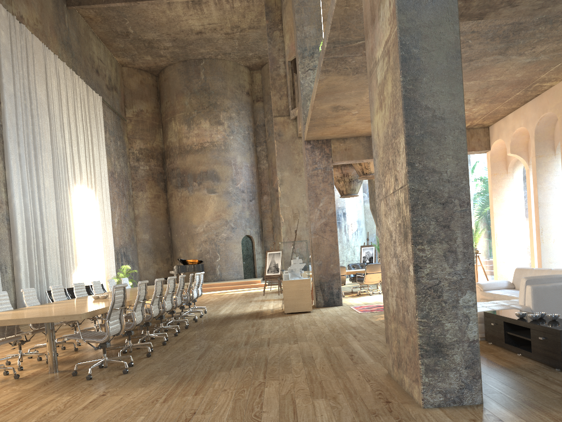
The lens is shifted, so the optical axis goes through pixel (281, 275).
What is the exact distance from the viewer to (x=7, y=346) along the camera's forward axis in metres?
8.51

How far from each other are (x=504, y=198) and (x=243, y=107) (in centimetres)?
1726

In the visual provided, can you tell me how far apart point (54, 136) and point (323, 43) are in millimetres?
12403

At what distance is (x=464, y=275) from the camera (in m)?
3.49

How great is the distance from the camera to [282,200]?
18047 mm

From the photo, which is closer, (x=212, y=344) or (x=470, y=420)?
(x=470, y=420)

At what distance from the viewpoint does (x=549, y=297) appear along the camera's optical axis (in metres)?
5.84

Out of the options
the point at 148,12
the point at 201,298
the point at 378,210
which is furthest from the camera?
the point at 148,12

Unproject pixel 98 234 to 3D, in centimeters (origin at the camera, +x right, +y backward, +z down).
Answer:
(-723, -1911, -166)

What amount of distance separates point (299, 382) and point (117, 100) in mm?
22476

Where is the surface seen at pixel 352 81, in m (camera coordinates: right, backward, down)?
(1.12, -7.52, -3.03)

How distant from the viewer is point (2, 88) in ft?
42.6

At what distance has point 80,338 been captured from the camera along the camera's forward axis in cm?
538

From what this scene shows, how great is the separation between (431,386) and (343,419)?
70cm

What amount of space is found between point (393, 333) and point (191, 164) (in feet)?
71.7

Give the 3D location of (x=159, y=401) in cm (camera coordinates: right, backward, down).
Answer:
(-106, -424, 110)

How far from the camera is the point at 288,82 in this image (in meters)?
17.8

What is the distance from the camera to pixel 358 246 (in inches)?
999

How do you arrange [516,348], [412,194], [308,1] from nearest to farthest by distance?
1. [412,194]
2. [516,348]
3. [308,1]

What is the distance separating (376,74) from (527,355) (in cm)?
307

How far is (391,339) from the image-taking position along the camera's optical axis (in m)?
4.37

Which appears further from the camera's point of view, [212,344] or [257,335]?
[257,335]

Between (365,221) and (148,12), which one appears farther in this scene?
(365,221)
